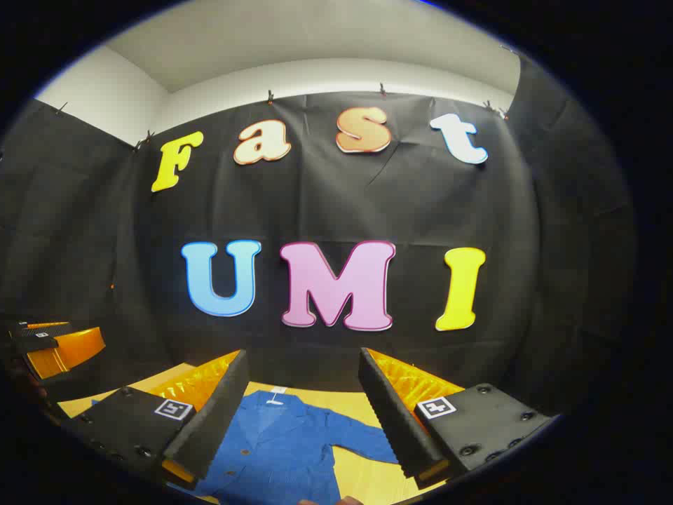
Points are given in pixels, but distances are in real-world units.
Question: Now find how far the point at (201,179) is from the point at (242,202).
Answer: 248 millimeters.

Question: Depth to the point at (454,238), please.
Answer: 651 millimeters.

Question: Which is further into the scene, the point at (242,202) or the point at (270,405)?
Answer: The point at (242,202).

Question: Estimate how far from the lens the point at (149,213) is.
Answer: 765 millimeters.

Question: Estimate the distance from the camera to the point at (201,179).
Answer: 748 millimeters.

